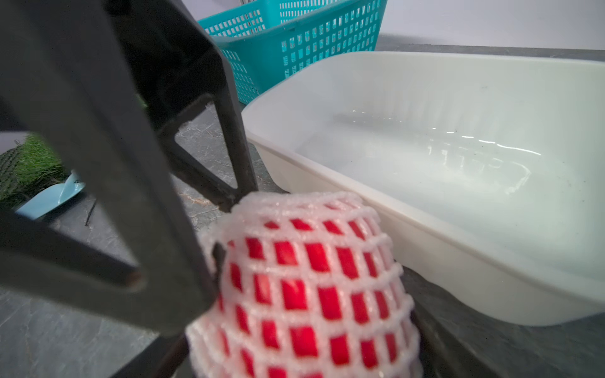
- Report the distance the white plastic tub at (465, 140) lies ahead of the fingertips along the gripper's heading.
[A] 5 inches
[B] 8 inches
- A
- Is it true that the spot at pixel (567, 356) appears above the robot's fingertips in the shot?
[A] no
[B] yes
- A
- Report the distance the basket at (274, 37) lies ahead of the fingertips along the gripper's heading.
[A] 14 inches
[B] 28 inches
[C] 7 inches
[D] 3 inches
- C
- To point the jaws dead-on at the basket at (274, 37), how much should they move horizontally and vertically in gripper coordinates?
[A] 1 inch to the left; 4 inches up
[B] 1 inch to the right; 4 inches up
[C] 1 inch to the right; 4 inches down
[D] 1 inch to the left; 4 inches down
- A
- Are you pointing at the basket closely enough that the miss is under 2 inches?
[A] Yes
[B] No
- B
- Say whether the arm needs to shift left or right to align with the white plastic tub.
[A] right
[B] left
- A
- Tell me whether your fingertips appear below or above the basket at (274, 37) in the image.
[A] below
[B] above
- A
